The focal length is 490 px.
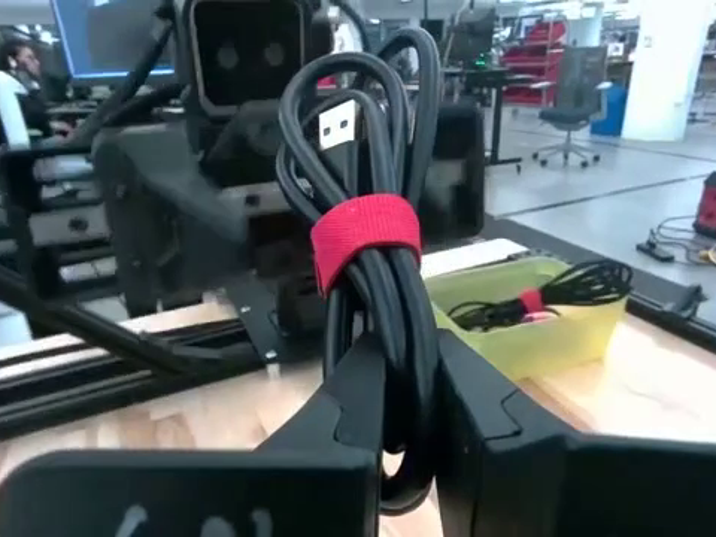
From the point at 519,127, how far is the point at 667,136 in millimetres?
1401

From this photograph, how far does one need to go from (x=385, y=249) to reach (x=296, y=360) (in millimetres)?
405

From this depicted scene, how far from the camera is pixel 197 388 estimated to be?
0.472 meters

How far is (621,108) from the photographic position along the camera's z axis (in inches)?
196.31

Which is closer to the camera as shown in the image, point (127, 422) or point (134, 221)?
point (134, 221)

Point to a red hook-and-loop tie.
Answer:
(367, 240)

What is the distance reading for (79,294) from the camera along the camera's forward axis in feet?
0.561

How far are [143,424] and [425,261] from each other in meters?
0.485

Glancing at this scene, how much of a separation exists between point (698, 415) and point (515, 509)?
0.484 metres

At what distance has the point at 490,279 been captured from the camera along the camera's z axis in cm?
57.3

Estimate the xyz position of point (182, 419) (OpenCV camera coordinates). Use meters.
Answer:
(-0.158, 0.137, 0.430)

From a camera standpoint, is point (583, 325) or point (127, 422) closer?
point (127, 422)

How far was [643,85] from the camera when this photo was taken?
479.4 cm

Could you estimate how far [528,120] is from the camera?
17.054 feet

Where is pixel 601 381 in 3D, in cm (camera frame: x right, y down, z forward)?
(24.2, 11.2, 48.1)

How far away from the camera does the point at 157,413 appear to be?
43.8cm

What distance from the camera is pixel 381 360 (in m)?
0.088

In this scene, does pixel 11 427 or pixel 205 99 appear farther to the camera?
pixel 11 427
